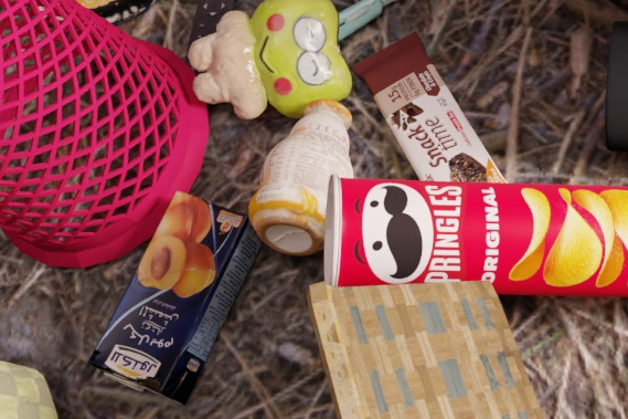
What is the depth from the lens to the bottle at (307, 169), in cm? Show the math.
Edge pixels: (337, 102), (273, 249)
Physical span across the line of sight: about 11.0 cm
Span in the image = sqrt((337 - 273)^2 + (249 - 102)^2) = 160 px
Focal length: about 1010 px
Distance = focal length * physical span / span in the image = 1010 * 11.0 / 160 = 69.4 cm
